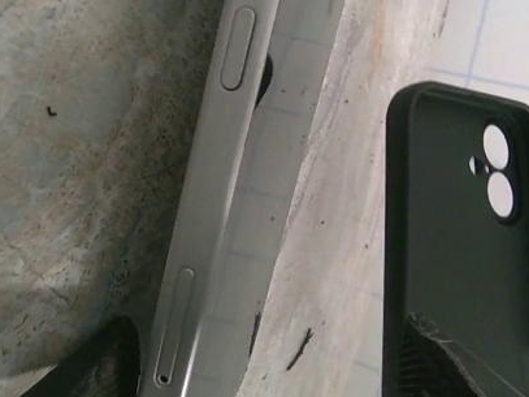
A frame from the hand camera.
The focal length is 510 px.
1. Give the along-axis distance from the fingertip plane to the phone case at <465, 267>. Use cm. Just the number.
6.4
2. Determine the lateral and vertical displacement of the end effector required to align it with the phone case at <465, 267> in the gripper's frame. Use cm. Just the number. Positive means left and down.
-6.5, 3.3
